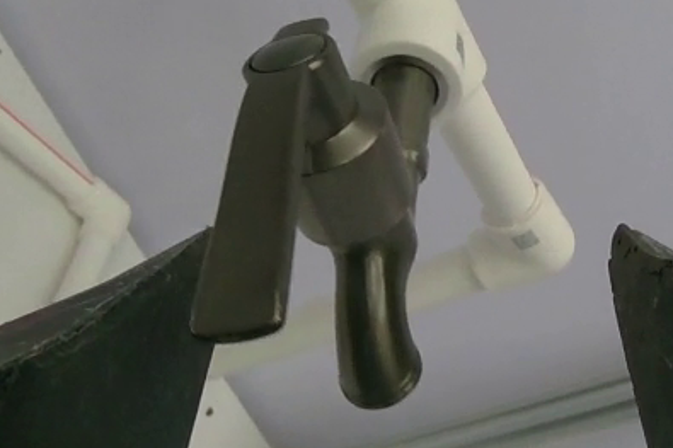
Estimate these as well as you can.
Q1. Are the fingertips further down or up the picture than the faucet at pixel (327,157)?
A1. down

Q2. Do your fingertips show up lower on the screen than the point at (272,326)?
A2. no

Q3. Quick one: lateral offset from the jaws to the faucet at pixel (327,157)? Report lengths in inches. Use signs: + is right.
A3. -0.7

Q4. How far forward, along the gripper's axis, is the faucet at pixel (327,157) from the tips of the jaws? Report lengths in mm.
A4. 10

